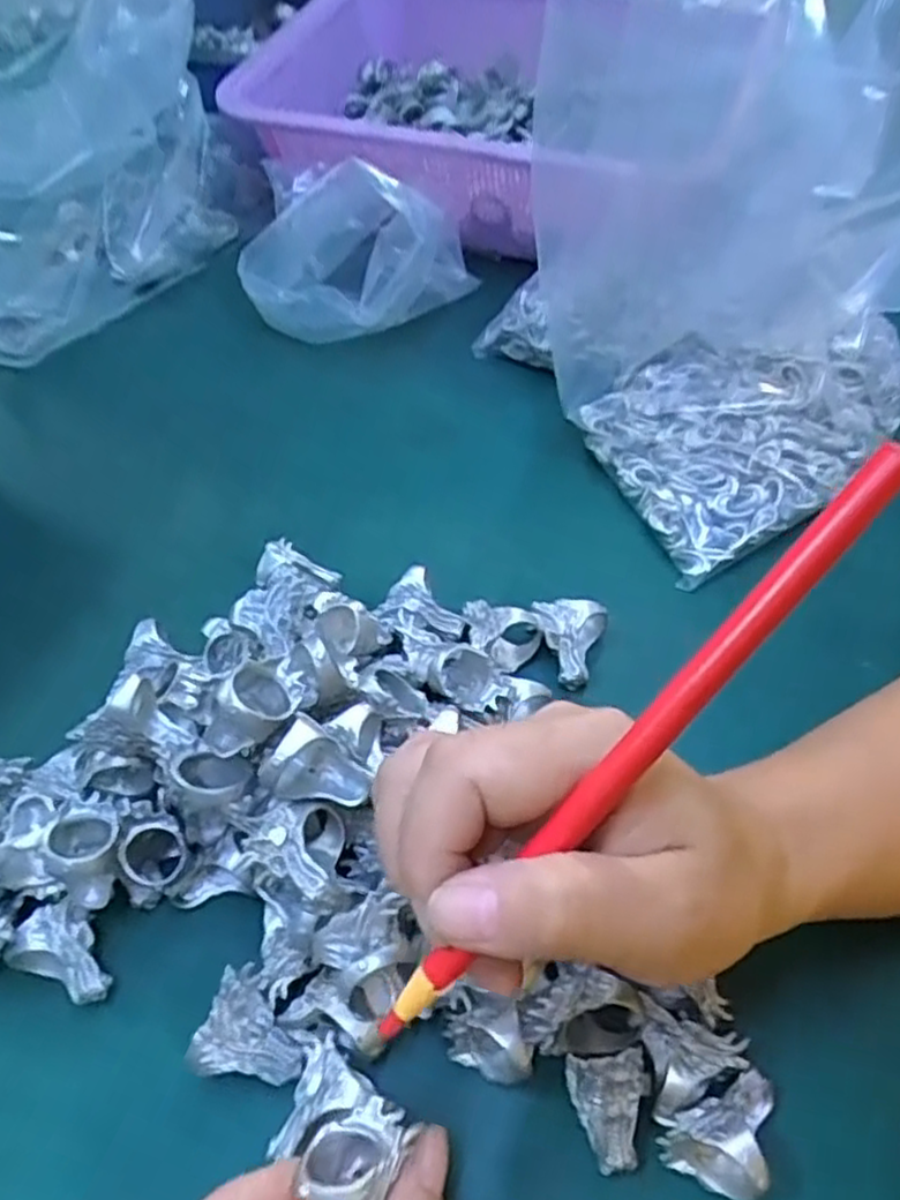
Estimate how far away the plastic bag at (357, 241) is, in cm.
47.2
